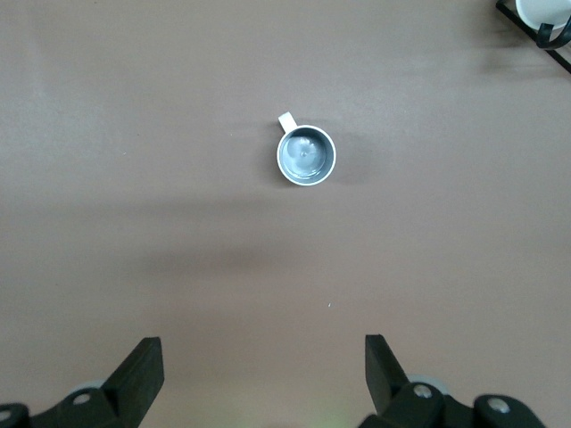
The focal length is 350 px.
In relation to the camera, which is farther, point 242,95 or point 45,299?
point 45,299

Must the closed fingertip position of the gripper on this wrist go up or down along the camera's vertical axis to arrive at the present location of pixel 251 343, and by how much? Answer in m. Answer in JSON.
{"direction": "down", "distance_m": 0.177}

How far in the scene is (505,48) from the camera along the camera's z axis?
1.739 ft

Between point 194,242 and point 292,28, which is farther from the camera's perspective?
point 194,242

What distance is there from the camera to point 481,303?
0.610m

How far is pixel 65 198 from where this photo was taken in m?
0.590

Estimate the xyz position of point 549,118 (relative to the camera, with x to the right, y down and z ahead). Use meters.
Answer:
(0.419, -0.156, 0.548)

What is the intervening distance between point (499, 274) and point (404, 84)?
366 mm

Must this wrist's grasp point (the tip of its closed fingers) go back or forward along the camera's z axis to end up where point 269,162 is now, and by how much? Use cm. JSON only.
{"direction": "forward", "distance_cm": 40.9}

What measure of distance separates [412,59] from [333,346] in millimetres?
507

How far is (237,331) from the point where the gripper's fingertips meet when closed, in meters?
0.497

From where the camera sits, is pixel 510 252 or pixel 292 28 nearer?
pixel 292 28

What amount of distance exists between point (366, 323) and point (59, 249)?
1.849ft

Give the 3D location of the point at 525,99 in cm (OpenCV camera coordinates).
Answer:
(37.9, -18.5, 54.4)

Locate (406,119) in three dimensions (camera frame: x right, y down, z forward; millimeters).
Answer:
(191, -155, 554)

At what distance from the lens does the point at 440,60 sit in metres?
0.536

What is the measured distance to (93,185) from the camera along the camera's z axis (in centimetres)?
58.5

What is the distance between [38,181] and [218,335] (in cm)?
41.1

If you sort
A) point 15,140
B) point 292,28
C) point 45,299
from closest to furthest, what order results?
point 292,28 < point 15,140 < point 45,299

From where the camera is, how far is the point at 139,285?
61.8 centimetres

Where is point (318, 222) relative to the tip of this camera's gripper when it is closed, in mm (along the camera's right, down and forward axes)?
(64, -48, 426)

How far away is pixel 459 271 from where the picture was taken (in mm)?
600

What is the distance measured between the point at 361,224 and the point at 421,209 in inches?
4.05

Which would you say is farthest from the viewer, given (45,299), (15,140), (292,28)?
(45,299)

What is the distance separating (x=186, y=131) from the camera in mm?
565

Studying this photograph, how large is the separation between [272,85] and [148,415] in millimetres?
657

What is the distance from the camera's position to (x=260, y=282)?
61.2 cm
